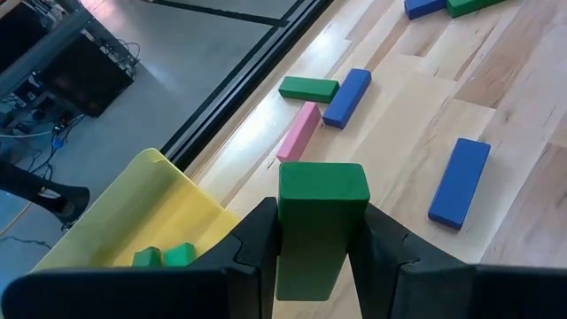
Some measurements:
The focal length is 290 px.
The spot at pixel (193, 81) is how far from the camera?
It's about 217.8 cm away.
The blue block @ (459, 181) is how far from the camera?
It's about 22.9 cm away.
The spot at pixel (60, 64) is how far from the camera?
It's about 220.4 cm away.
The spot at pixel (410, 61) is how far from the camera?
It's about 32.9 cm away.
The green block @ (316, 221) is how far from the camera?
It's about 8.8 cm away.
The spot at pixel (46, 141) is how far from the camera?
It's about 262.0 cm away.
